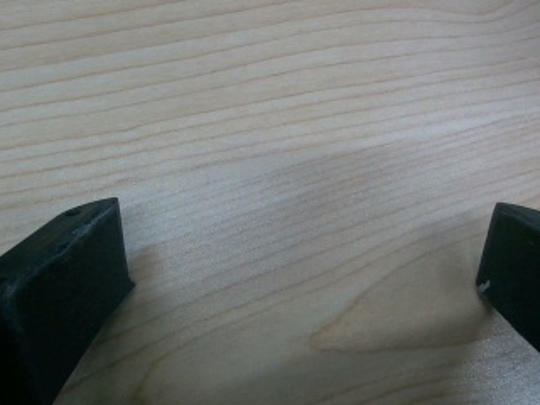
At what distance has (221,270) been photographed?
0.101 meters

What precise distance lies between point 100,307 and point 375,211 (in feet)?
0.249

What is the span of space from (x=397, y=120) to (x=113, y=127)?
0.093 metres

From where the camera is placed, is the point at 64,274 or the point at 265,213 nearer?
the point at 64,274

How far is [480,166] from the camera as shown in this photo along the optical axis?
11.4cm

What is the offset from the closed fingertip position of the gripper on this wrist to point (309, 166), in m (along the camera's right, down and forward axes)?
(0.003, -0.019, 0.000)

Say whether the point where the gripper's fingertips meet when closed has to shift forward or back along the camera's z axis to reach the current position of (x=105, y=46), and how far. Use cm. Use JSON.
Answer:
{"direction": "forward", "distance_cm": 2.0}

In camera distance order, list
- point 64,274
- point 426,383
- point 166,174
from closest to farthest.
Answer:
point 64,274 < point 426,383 < point 166,174

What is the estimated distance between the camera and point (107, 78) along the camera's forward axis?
0.127 metres

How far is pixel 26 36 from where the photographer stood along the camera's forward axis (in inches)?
5.33

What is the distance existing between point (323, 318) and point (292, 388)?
0.019 metres

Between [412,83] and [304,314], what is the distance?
0.087 m

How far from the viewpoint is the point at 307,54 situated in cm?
13.2

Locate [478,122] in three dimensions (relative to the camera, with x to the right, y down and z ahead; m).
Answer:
(0.069, -0.026, 0.121)

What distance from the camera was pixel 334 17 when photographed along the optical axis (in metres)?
0.139

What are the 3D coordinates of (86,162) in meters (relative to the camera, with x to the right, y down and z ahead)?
(-0.057, -0.012, 0.114)

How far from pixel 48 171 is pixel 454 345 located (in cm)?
12.6

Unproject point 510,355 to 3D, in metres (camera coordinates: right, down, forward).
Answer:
(0.061, 0.039, 0.092)

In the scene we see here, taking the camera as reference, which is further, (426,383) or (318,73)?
(318,73)

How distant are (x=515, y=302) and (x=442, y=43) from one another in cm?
10.0

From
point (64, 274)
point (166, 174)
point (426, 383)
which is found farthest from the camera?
point (166, 174)

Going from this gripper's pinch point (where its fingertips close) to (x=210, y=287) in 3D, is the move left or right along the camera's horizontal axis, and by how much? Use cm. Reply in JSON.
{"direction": "left", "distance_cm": 2.5}

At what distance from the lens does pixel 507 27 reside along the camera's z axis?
138mm

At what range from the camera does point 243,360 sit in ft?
0.300

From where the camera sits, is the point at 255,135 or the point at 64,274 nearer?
the point at 64,274

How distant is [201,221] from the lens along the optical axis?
0.106 meters

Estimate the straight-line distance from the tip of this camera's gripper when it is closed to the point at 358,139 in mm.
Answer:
34
